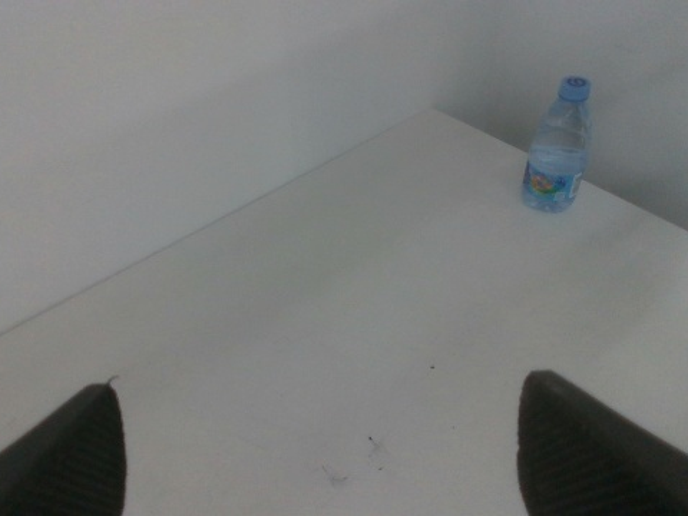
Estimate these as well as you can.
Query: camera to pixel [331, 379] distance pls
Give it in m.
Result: about 0.631 m
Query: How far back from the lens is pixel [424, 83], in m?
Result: about 0.962 m
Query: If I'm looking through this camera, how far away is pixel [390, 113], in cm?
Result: about 94.4 cm
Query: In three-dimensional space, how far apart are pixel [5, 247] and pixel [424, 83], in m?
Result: about 0.613 m
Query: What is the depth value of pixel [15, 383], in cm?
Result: about 64.0 cm
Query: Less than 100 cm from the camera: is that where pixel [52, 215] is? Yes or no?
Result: yes
